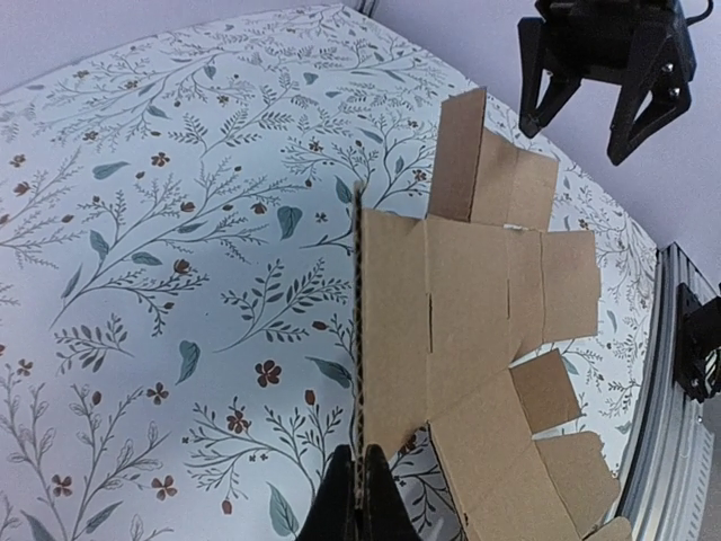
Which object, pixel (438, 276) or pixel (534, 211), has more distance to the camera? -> pixel (534, 211)
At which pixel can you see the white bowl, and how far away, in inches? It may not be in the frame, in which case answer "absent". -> absent
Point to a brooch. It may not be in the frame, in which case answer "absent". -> absent
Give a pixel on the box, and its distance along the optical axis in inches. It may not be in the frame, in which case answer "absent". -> (451, 304), 7.5 in
